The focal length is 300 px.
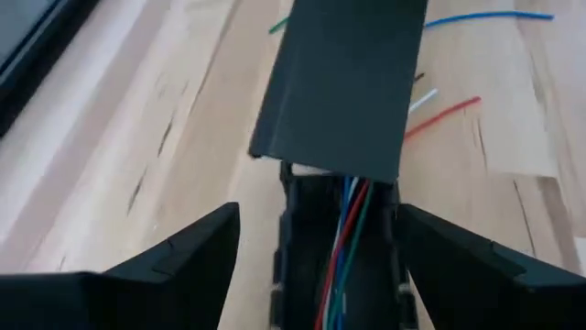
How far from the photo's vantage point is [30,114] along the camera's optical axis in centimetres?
22.2

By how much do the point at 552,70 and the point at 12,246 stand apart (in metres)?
0.347

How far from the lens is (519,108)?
176mm

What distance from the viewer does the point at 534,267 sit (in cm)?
6.2

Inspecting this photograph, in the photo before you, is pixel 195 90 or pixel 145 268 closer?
pixel 145 268

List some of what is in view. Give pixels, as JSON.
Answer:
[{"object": "cables", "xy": [343, 247]}]

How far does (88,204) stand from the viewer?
0.180m

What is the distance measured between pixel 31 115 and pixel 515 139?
329 mm

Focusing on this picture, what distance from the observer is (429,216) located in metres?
0.093

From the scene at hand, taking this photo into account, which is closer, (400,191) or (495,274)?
(495,274)

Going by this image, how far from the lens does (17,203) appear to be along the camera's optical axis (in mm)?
186

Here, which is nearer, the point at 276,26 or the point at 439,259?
the point at 439,259

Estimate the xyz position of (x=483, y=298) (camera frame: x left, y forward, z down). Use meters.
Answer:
(-0.042, 0.065, 0.029)

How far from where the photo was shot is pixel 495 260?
0.065 m

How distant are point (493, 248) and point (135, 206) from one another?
0.581 ft

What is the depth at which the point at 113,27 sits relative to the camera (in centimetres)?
25.8

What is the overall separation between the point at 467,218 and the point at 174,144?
0.177m

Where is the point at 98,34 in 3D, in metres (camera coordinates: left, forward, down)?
(0.172, 0.256, -0.117)
